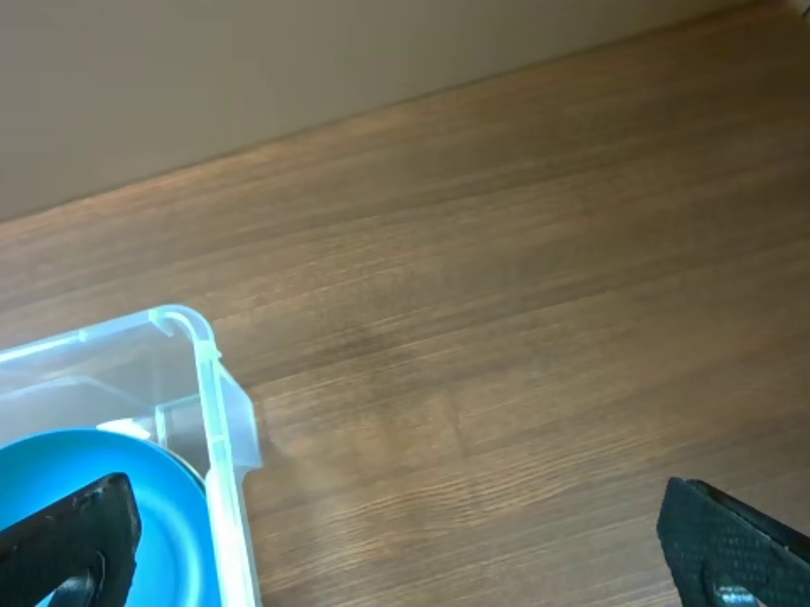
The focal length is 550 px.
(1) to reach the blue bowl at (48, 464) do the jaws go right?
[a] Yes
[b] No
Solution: b
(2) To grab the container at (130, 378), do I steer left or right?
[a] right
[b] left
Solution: b
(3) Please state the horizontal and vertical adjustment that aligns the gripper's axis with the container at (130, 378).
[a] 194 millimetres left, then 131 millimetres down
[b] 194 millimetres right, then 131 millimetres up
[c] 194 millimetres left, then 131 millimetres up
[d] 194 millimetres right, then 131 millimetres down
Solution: a
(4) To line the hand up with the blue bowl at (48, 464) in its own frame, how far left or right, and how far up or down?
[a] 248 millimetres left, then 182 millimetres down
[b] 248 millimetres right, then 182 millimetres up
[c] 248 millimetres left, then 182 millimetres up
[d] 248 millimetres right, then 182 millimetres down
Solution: a
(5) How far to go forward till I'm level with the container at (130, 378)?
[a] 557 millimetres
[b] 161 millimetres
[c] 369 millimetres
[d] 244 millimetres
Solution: d
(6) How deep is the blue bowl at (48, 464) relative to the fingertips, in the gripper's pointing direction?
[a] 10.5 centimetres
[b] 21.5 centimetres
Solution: b
